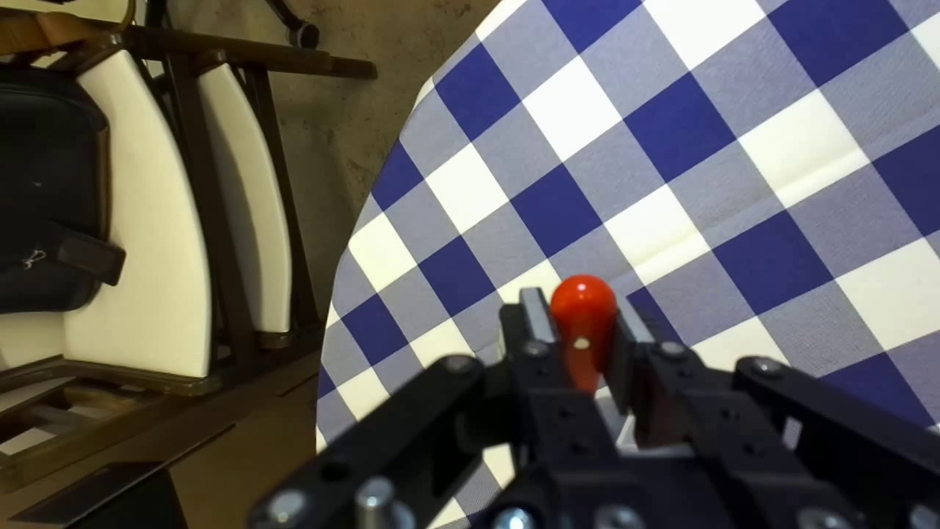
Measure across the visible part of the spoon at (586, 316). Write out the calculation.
True size ≈ 3.0 cm
Edge pixels: (574, 275), (603, 371)
Size in the image = √((603 - 574)² + (371 - 275)²) = 100 px
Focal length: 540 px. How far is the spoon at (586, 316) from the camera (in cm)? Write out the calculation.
Depth = focal length · true size / size in the image = 540 · 3.0 / 100 = 16.2 cm
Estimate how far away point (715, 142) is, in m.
0.286
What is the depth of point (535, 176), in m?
0.330
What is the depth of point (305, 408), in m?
1.176
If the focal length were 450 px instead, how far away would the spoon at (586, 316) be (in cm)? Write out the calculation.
Depth = focal length · true size / size in the image = 450 · 3.0 / 100 = 13.5 cm
